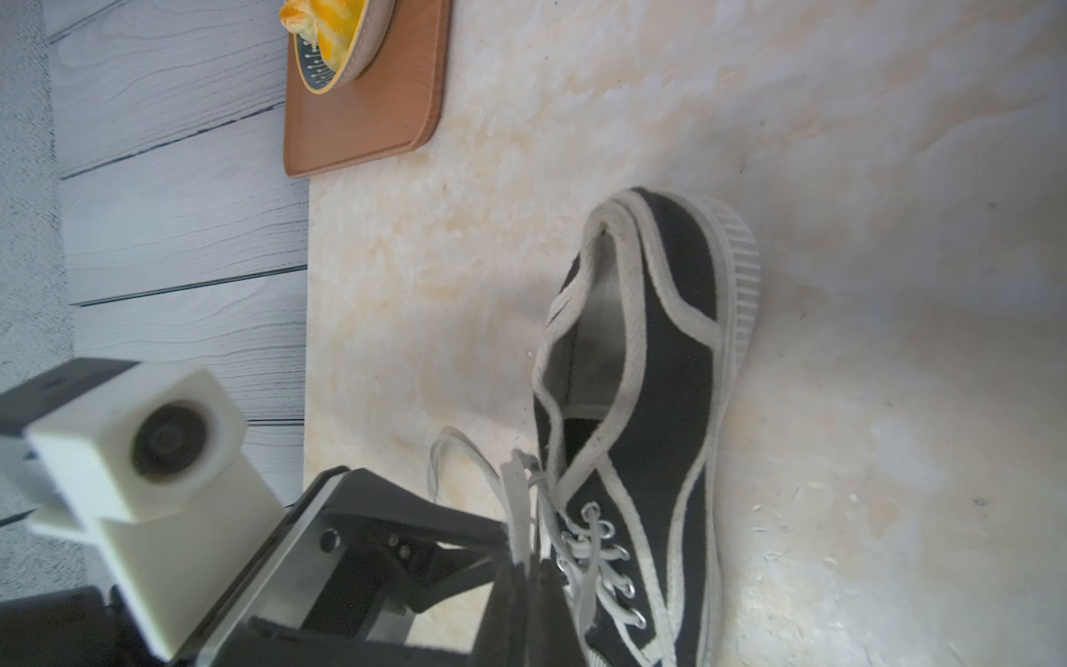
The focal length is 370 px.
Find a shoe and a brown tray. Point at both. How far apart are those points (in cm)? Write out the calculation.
Shoe: pixel (653, 307), depth: about 12.1 cm
Brown tray: pixel (372, 119), depth: about 36.3 cm
Difference in the image plane: about 27.6 cm
Depth difference = 36.3 - 12.1 = 24.2 cm
Straight-line distance = sqrt(difference in the image plane^2 + depth difference^2) = sqrt(27.6^2 + 24.2^2) = 36.7 cm
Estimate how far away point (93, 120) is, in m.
0.411
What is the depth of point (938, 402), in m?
0.126
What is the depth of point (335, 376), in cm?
46.3
